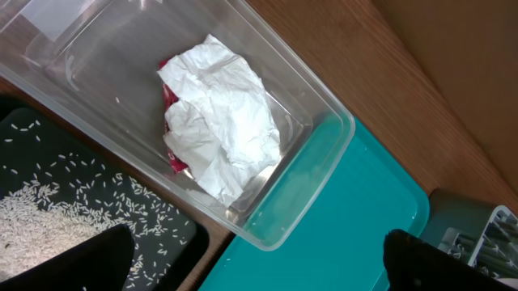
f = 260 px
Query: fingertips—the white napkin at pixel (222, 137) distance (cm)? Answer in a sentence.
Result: I estimate 21.8 centimeters.
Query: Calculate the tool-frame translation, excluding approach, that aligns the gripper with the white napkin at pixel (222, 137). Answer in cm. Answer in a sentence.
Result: Move the gripper 4.4 centimeters to the left and 5.3 centimeters down.
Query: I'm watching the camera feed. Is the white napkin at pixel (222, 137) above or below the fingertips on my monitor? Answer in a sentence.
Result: In the image, the white napkin at pixel (222, 137) is above the fingertips.
